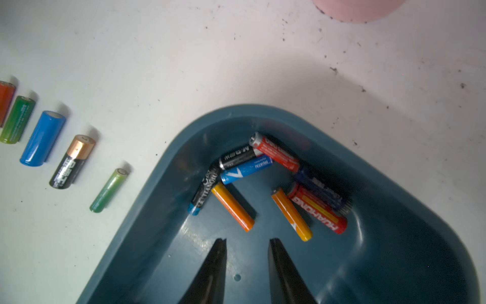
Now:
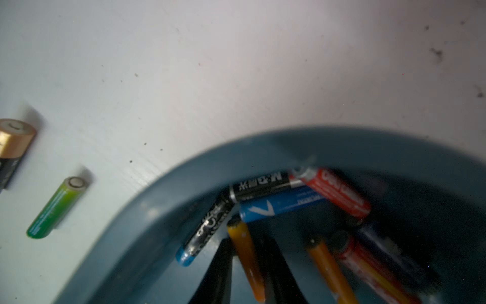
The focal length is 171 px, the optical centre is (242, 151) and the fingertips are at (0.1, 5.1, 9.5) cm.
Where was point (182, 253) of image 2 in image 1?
[191, 206]
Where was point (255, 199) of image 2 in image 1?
[234, 167]
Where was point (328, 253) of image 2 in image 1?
[285, 196]
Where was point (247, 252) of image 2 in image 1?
[232, 202]
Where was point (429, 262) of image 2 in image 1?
[346, 194]
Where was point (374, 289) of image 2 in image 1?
[315, 215]
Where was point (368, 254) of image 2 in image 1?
[308, 192]
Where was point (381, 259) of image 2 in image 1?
[315, 194]
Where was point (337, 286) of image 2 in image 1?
[294, 218]
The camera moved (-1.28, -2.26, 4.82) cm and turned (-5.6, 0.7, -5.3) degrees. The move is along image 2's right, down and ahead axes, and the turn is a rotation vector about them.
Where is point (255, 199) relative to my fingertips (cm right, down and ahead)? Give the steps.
Match in image 1: (234, 167)
Lens distortion: small
Without the rotation = (234, 167) rotated by (5.6, -0.7, 5.3) degrees = (231, 149)
Shift in y = 149 - 199 = -50 px
Pixels from centre = 149 - 151 = -2 px
Depth = (focal length * move down - pixels from centre * move ahead) / shift = (171 * (-2.26) - (-2) * 4.82) / (-50) = (-386.46 - (-9.64)) / (-50) = -376.82 / (-50) = 7.5 cm
Right of the camera = (x - centre x) * depth / focal length = (255 - 242) * 7.5 / 171 = 0.6 cm
Down from the camera = (y - centre y) * depth / focal length = (199 - 151) * 7.5 / 171 = 2.1 cm
From the fingertips = (right, down, depth) - fingertips = (0.6, 2.1, 7.5) - (0.1, 5.1, 9.5) = (0.5, -3.0, -2.0) cm
If I closed now, would that point be between the fingertips? no
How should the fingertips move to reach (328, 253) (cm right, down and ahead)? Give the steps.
Match in image 1: (285, 196)
Lens distortion: small
Without the rotation = (285, 196) rotated by (5.6, -0.7, 5.3) degrees = (278, 182)
Shift in y = 182 - 253 = -71 px
Pixels from centre = 182 - 151 = 31 px
Depth = (focal length * move down - pixels from centre * move ahead) / shift = (171 * (-2.26) - 31 * 4.82) / (-71) = (-386.46 - 149.42) / (-71) = -535.88 / (-71) = 7.5 cm
Right of the camera ~ 3.8 cm
Down from the camera ~ 4.2 cm
From the fingertips = (right, down, depth) - fingertips = (3.8, 4.2, 7.5) - (0.1, 5.1, 9.5) = (3.7, -0.9, -2.0) cm
If I closed now, would that point be between the fingertips? maybe
